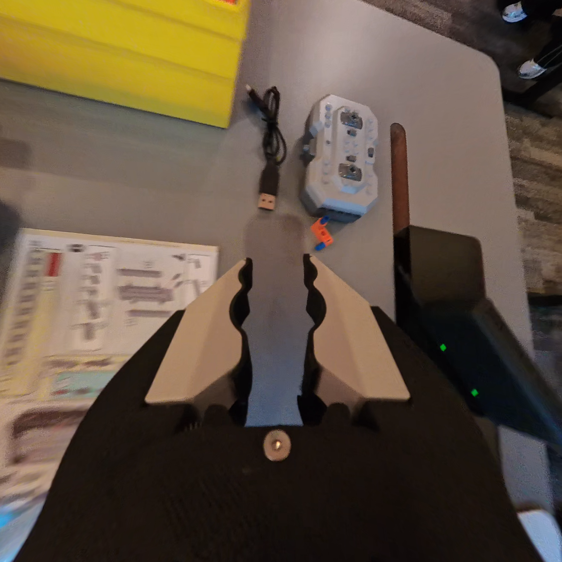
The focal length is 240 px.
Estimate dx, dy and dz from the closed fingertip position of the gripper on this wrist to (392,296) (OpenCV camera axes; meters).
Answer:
(0.107, 0.028, 0.070)

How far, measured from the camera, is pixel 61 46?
0.141 metres

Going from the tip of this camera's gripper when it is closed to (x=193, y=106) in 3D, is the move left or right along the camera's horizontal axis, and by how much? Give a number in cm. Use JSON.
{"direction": "left", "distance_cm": 6.6}

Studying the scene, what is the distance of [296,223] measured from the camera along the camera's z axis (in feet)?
0.689

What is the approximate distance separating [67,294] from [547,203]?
2.262 m

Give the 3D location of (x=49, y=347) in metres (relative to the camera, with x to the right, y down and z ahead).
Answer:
(-0.145, 0.042, 0.148)

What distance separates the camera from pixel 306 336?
196 mm

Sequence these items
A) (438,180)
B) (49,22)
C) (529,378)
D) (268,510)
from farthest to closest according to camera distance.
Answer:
(438,180), (529,378), (49,22), (268,510)

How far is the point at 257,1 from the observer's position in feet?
0.782

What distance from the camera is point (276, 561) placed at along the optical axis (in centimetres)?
3.7

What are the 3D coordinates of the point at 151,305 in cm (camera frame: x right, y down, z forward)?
(-9.2, 1.7, 16.8)

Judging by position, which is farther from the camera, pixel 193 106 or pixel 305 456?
pixel 193 106

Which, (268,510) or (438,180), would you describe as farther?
(438,180)

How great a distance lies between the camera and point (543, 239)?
1.393 metres

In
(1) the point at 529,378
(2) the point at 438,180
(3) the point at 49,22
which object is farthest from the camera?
(2) the point at 438,180

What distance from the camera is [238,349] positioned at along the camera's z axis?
7.7 centimetres

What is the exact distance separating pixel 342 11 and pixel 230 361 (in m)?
0.391

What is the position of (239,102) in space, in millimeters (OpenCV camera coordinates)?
(-37, -163, 215)

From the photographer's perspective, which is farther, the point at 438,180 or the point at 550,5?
the point at 550,5

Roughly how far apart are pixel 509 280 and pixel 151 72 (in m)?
0.386

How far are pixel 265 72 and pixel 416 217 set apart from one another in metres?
0.207

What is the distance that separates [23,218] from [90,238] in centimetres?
4.1

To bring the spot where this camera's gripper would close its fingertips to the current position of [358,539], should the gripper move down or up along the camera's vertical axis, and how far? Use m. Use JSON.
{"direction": "down", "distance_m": 0.055}

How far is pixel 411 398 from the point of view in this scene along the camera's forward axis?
63 mm

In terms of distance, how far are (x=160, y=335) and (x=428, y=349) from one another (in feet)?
0.770

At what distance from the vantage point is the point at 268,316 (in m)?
0.190

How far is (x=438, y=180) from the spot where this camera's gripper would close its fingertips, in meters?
0.231
